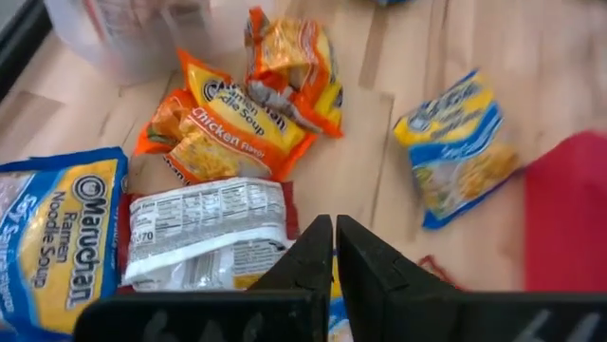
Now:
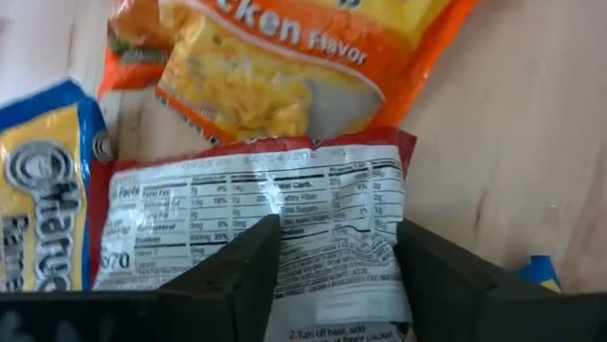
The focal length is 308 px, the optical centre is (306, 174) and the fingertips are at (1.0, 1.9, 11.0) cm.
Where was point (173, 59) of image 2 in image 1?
[182, 143]
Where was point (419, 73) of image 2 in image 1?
[288, 165]
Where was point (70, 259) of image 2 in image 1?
[99, 239]
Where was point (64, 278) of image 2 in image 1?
[94, 249]
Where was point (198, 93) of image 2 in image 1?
[188, 159]
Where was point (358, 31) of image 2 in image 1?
[262, 145]
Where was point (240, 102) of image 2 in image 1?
[208, 165]
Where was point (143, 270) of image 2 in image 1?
[158, 239]
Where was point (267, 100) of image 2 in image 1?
[221, 166]
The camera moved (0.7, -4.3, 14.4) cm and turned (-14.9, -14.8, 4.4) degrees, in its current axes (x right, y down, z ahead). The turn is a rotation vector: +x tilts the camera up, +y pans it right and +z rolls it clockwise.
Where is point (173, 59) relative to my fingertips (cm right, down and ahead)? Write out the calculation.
Match in image 1: (182, 143)
Lens distortion: small
Corrected for the turn = (182, 143) rotated by (14.9, 14.8, -4.4) degrees = (258, 70)
Parallax in x = 258 - 173 = 85 px
Pixels from centre = 258 - 306 = -48 px
Depth = (focal length * move right - pixels from centre * move ahead) / parallax = (308 * 0.7 - (-48) * 14.4) / 85 = (215.6 - (-691.2)) / 85 = 906.8 / 85 = 10.7 cm
Right of the camera = (x - centre x) * depth / focal length = (173 - 306) * 10.7 / 308 = -4.6 cm
Down from the camera = (y - centre y) * depth / focal length = (59 - 174) * 10.7 / 308 = -4.0 cm
Offset = (right, down, depth) - fingertips = (-4.6, -4.0, 10.7) - (1.0, 1.9, 11.0) = (-5.6, -5.9, -0.3) cm
Would closing now pinch that exact spot? no
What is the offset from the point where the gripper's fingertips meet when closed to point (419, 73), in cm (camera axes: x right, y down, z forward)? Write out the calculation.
Match in image 1: (288, 165)
Lens distortion: small
Corrected for the turn = (288, 165) rotated by (14.9, 14.8, -4.4) degrees = (366, 79)
Parallax in x = 366 - 419 = -53 px
Pixels from centre = 366 - 306 = 60 px
Depth = (focal length * move right - pixels from centre * move ahead) / parallax = (308 * 0.7 - 60 * 14.4) / (-53) = (215.6 - 864) / (-53) = -648.4 / (-53) = 12.2 cm
Right of the camera = (x - centre x) * depth / focal length = (419 - 306) * 12.2 / 308 = 4.5 cm
Down from the camera = (y - centre y) * depth / focal length = (73 - 174) * 12.2 / 308 = -4.0 cm
Offset = (right, down, depth) - fingertips = (4.5, -4.0, 12.2) - (1.0, 1.9, 11.0) = (3.5, -5.9, 1.2) cm
Would closing now pinch that exact spot? no
